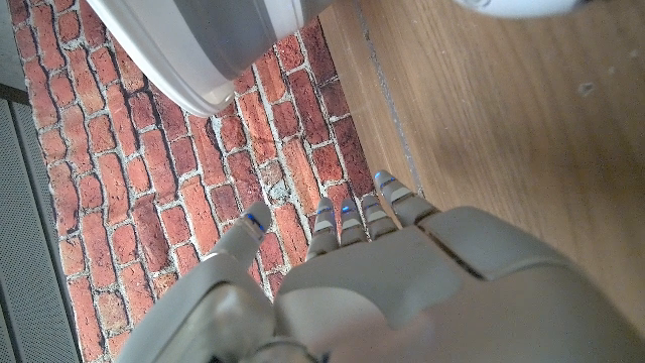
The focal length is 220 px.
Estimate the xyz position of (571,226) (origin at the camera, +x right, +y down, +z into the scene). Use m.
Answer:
(0.123, 0.017, 0.109)

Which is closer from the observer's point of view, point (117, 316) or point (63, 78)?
point (117, 316)

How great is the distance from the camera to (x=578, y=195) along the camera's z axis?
0.332 ft

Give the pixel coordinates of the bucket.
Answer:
(202, 40)

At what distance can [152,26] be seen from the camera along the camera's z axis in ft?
0.471

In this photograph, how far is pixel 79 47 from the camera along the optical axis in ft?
2.021

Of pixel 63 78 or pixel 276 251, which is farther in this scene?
pixel 63 78

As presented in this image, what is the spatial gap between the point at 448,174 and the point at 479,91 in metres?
0.080

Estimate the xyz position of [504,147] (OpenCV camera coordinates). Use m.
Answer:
(0.111, -0.022, 0.133)

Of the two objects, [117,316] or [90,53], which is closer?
[117,316]

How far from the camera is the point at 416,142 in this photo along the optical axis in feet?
0.799

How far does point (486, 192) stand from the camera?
6.34 inches

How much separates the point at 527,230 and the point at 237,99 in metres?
0.609

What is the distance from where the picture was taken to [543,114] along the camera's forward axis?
105 mm

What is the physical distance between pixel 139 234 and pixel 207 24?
0.600 metres

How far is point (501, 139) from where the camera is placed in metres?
0.133

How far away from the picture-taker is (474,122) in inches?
5.92

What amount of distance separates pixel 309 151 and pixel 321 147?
32 millimetres
